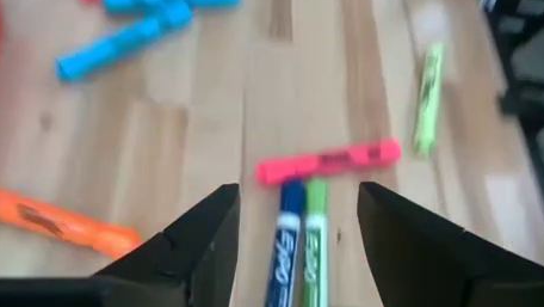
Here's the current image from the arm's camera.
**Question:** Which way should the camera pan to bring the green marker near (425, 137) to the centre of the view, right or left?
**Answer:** Right

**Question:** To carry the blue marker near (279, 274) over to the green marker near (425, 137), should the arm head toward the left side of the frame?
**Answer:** No

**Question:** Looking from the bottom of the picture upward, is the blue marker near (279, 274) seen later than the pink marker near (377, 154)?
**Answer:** No

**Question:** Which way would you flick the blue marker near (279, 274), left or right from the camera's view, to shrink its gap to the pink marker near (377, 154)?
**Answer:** Right

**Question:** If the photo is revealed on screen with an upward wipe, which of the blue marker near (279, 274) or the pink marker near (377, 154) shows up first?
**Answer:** The blue marker

